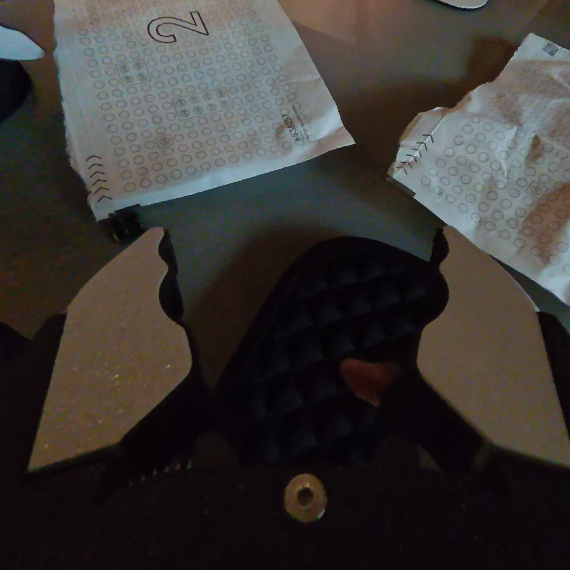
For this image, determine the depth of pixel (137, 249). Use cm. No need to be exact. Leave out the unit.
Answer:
11
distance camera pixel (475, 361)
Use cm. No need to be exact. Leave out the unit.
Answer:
7
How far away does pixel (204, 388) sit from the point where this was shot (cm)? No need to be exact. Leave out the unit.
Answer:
17
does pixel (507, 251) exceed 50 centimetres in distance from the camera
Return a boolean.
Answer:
false
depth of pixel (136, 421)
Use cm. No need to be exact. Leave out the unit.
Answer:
7
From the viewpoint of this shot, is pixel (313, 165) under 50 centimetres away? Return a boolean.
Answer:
true
